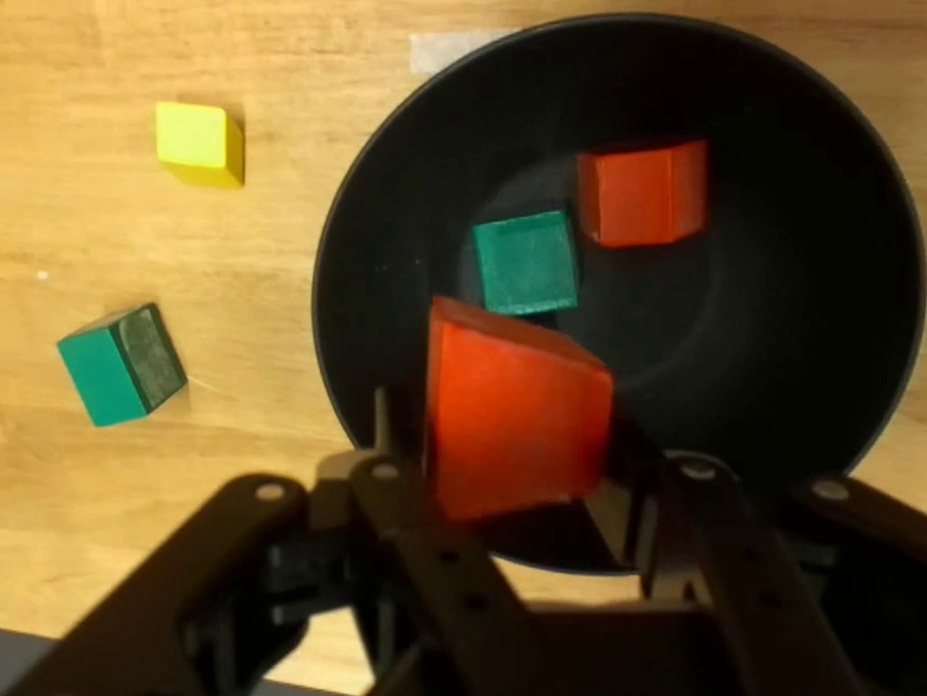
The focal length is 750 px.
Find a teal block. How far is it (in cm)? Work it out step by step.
Location: (526, 261)
Endpoints: (477, 272), (577, 257)
Size in pixels = √((577 - 477)² + (272 - 257)²) = 101 px
Actual size ≈ 3.3 cm
Distance from the camera = focal length · actual size / size in pixels = 750 · 3.3 / 101 = 24.5 cm
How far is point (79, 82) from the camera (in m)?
0.300
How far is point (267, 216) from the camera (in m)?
0.302
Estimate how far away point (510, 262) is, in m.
0.255
